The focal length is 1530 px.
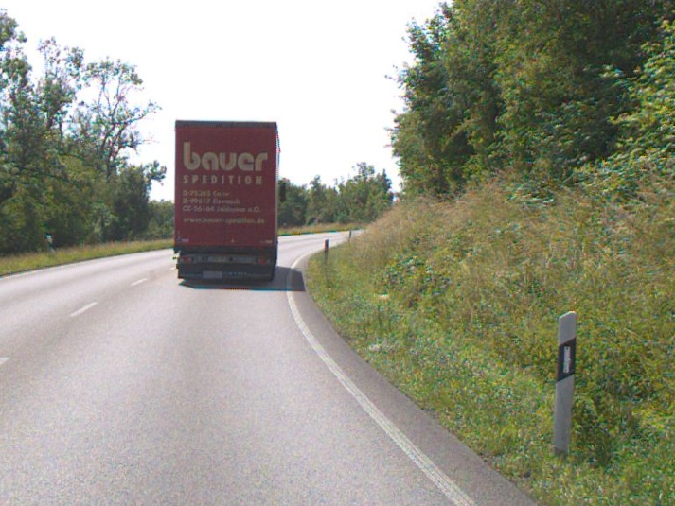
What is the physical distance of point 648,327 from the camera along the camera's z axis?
1457cm

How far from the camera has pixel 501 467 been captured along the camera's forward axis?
33.0ft

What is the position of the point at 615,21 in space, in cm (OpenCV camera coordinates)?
(525, -419, 2953)

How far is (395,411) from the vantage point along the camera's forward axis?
42.3 feet

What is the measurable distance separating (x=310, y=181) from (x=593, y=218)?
18.5 m

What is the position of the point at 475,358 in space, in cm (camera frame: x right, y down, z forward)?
(150, 110, 1699)

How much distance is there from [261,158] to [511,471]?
2785 cm

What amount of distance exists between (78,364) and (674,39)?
14.3 m

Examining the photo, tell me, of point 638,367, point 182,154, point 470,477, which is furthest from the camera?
point 182,154

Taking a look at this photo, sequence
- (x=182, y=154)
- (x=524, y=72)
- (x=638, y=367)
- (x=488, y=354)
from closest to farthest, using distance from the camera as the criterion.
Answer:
(x=638, y=367) < (x=488, y=354) < (x=524, y=72) < (x=182, y=154)

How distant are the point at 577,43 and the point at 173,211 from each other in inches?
482

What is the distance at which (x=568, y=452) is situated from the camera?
35.3 feet

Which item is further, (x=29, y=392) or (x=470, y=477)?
(x=29, y=392)

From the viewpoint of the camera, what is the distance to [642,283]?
16.3 m

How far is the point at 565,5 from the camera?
28441 millimetres

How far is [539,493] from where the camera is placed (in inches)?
363

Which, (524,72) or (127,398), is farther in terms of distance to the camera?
(524,72)

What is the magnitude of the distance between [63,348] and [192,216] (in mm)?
19225

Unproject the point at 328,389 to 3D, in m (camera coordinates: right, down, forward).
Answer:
(-0.08, 1.23, 14.62)

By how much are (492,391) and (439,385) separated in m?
0.53

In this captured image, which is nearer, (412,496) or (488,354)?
(412,496)

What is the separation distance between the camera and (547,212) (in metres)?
24.7

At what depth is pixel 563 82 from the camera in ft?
99.9
